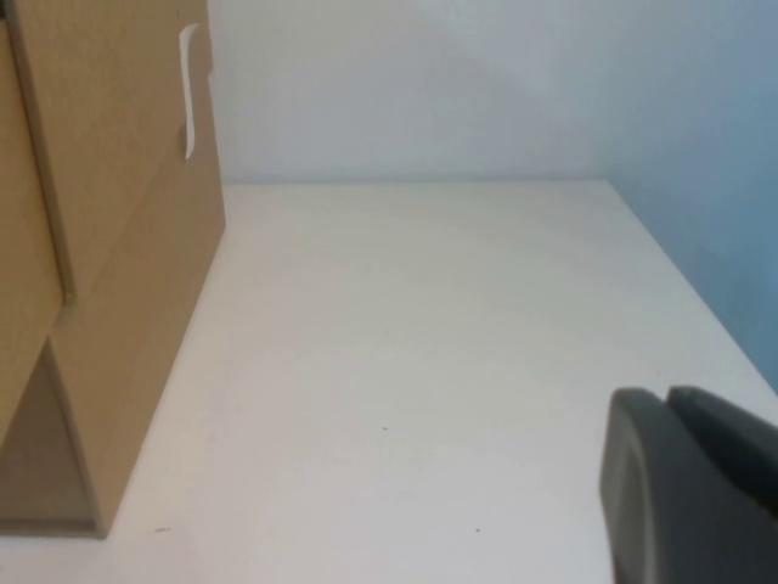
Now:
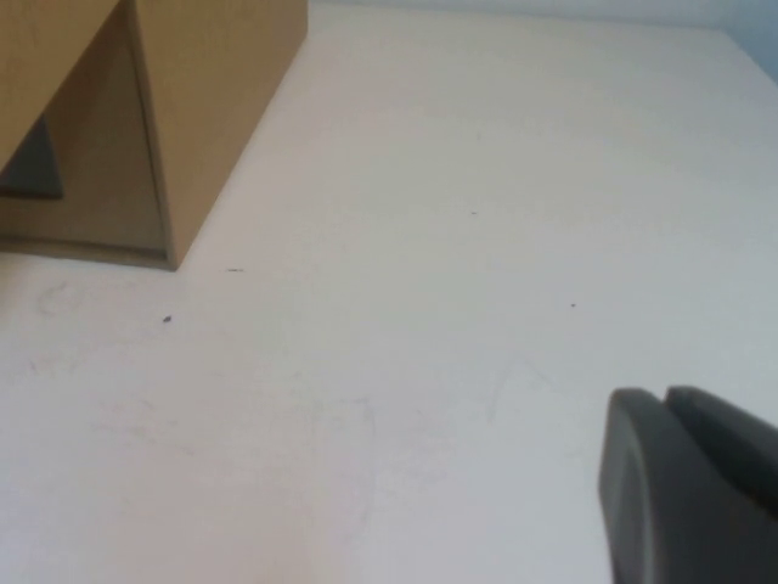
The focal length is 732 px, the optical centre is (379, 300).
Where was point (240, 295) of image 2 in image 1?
[168, 559]
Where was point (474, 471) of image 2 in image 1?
out of view
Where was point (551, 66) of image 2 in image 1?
[452, 239]
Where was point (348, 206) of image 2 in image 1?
[269, 432]
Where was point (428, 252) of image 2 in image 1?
[346, 480]
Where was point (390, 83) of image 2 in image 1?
[305, 276]
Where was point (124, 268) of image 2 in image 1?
[56, 540]
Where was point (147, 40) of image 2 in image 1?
[63, 365]
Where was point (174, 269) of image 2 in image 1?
[103, 537]
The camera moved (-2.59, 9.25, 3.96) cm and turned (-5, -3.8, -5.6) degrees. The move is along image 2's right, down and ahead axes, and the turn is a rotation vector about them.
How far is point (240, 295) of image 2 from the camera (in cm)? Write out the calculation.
In image 1: (168, 559)
Lens distortion: small
Without the rotation = (168, 559) rotated by (5, 3.8, 5.6) degrees = (204, 467)
Shift in y = 467 - 295 = 172 px
Pixels from centre = 467 - 300 = 167 px
Depth = (focal length × move down - pixels from centre × move ahead) / shift = (732 × 9.25 - 167 × 3.96) / 172 = (6771 - 661.32) / 172 = 6109.68 / 172 = 35.5 cm
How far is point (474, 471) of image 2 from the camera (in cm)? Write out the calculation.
In image 1: out of view, so can't triangulate
Depth ≈ 28.3 cm
